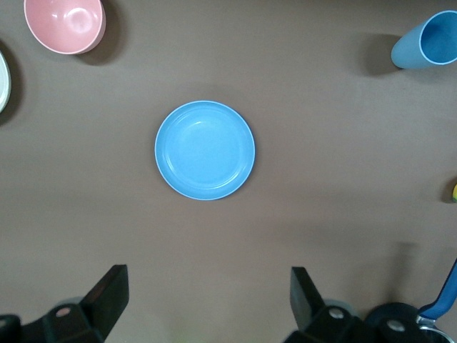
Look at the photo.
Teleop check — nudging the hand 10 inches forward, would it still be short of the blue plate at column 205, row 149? Yes
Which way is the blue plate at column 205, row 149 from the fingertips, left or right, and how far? Should be 0.036 meters left.
